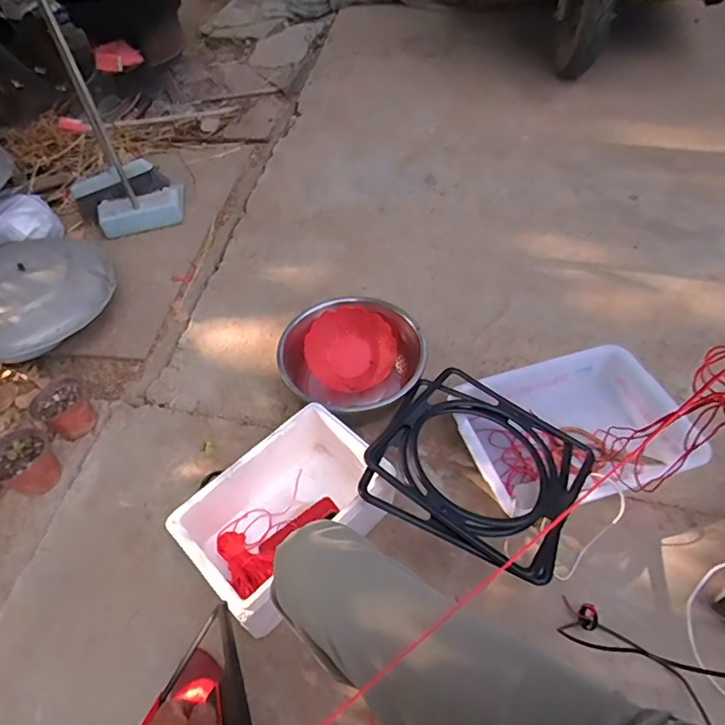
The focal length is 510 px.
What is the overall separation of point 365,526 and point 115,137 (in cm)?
191.3

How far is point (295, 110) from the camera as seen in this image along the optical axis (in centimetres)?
216.4

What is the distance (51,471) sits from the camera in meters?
1.047

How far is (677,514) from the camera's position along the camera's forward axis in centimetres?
97.1

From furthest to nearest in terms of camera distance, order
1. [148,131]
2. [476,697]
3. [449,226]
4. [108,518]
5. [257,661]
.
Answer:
[148,131] → [449,226] → [108,518] → [257,661] → [476,697]

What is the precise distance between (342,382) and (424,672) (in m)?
0.785

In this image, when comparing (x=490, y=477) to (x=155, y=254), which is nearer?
(x=490, y=477)

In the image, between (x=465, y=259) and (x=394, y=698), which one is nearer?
(x=394, y=698)

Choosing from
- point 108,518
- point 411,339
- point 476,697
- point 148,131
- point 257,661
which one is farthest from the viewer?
point 148,131

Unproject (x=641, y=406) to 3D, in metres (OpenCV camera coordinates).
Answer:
(0.590, 0.092, 1.087)

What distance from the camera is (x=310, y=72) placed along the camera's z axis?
7.854ft

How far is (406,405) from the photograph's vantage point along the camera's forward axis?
99.7cm

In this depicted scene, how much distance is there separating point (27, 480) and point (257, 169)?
4.344 feet

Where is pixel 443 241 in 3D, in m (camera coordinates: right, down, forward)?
(0.246, -0.371, 1.541)

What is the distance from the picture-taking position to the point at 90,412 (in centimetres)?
112.9

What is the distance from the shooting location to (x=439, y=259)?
1.491m

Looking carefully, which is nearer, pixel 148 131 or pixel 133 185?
pixel 133 185

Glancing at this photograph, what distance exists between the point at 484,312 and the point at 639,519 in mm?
576

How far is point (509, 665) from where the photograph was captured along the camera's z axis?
43.1 cm

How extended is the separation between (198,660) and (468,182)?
1471mm

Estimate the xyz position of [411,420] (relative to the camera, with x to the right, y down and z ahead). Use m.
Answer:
(0.093, 0.110, 0.962)

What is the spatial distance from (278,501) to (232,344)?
46.1 cm

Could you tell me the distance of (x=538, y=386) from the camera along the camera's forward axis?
3.733ft
